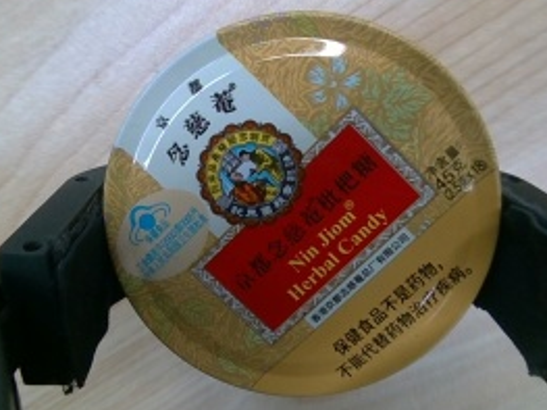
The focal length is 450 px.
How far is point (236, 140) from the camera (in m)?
0.072
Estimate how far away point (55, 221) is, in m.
0.074
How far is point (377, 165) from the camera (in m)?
0.071
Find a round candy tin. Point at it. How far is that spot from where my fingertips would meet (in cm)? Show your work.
Where the fingertips would meet: pixel (284, 211), depth ≈ 11.2 cm
Round candy tin: pixel (302, 202), depth ≈ 7.3 cm
Forward = object depth − fingertip depth = 7.3 − 11.2 = -3.9 cm
Right of the fingertips ≈ -0.1 cm
Down from the fingertips ≈ -0.4 cm
Straight-line distance = √(forward² + right² + down²) = √((-3.9)² + (-0.1)² + (-0.4)²) = 3.9 cm
